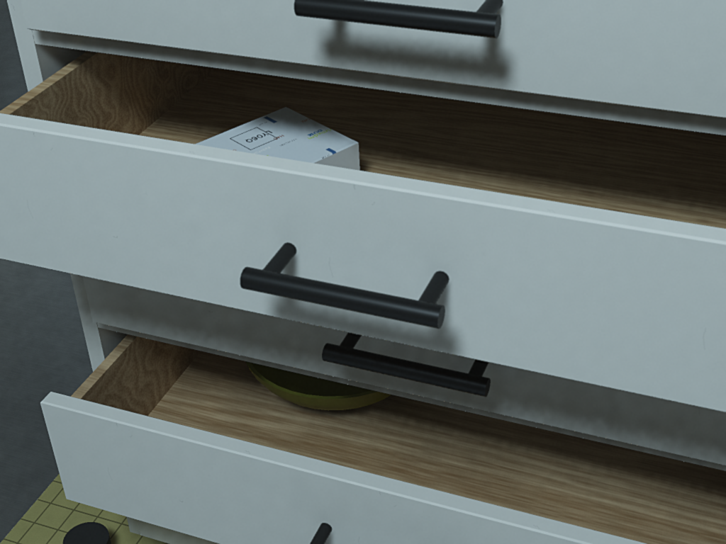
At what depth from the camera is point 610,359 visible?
0.521 meters

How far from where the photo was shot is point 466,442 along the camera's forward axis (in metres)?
0.813

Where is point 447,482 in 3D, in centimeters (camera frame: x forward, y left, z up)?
(78.0, -5.9, -14.8)

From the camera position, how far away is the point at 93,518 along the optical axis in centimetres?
93.5

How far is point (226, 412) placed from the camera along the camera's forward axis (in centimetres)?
85.1

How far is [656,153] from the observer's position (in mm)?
716

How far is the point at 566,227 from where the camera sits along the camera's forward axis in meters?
0.491

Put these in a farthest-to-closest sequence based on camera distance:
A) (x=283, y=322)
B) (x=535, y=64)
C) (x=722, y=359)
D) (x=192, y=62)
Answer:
(x=283, y=322) → (x=192, y=62) → (x=535, y=64) → (x=722, y=359)

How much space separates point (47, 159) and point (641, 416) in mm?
361

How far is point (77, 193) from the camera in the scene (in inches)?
23.40

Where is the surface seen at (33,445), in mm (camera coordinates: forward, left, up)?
(2046, 607, -320)

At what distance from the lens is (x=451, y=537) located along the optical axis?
2.141 feet

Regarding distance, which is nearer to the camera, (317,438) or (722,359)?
(722,359)

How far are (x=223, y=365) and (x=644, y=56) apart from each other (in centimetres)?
48.4

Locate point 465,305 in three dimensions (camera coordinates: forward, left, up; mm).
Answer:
(536, -50, -16)

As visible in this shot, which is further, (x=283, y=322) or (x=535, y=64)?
(x=283, y=322)

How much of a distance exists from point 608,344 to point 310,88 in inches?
14.94

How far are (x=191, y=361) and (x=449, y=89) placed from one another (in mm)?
406

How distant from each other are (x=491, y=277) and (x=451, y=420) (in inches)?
13.01

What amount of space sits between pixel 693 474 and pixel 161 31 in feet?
1.536

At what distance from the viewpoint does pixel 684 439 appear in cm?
63.5

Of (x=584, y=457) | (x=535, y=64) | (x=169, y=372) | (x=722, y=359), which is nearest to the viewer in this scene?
(x=722, y=359)

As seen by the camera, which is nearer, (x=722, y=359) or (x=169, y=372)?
(x=722, y=359)
